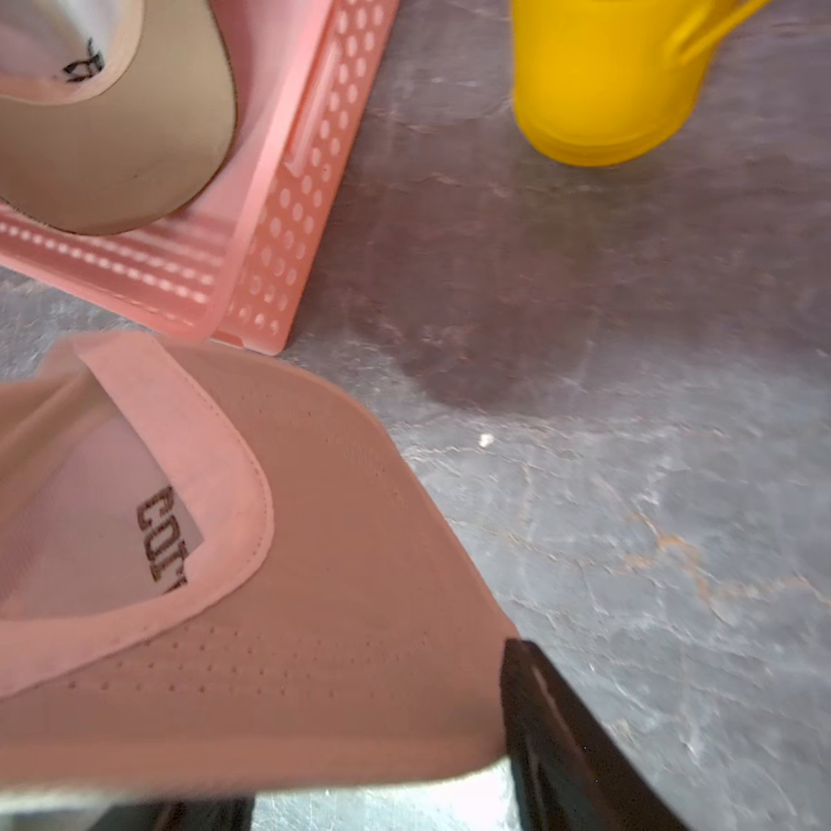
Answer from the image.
Depth-wise, along the approach, the pink perforated basket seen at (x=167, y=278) lies in front of the fingers by 26.4 cm.
Lining the jaws up with the pink perforated basket requires a translation of 14.9 cm to the left and 1.7 cm up.
